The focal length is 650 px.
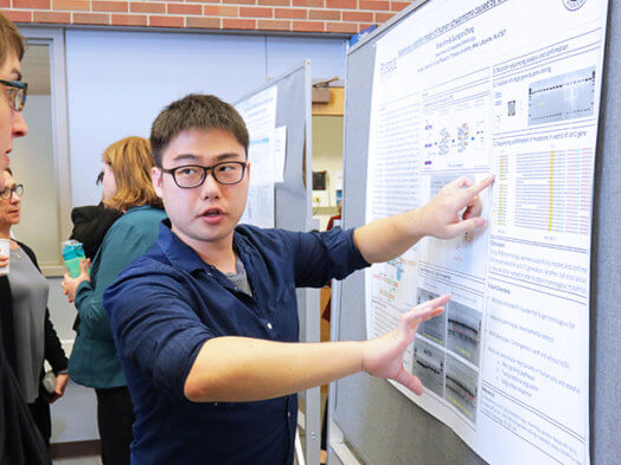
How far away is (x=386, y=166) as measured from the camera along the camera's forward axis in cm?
147

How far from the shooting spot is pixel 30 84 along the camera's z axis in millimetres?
4696

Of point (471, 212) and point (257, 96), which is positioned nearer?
point (471, 212)

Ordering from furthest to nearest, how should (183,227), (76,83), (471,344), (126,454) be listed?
(76,83) → (126,454) → (183,227) → (471,344)

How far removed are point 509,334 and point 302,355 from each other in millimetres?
311

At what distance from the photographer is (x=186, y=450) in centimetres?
125

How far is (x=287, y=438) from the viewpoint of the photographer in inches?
54.7

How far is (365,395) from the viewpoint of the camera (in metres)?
1.67

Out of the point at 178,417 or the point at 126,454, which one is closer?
the point at 178,417

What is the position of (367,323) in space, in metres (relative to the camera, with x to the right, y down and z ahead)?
(0.14, 0.23, 1.61)

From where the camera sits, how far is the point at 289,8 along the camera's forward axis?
3874mm

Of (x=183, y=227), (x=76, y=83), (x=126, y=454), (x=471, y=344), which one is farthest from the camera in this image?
(x=76, y=83)

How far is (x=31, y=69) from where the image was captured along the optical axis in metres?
4.29

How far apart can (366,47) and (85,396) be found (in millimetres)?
2898

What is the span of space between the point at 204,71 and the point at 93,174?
89cm

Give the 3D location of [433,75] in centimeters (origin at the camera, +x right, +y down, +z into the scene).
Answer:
(23, -30, 123)

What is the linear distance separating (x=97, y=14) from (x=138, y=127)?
2.12ft

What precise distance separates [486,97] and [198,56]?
3.10 m

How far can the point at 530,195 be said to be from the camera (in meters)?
0.91

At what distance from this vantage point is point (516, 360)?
940 mm

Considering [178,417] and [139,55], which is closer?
[178,417]

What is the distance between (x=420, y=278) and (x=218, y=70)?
2.90m

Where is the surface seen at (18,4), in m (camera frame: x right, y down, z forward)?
(-1.59, -1.24, 3.56)
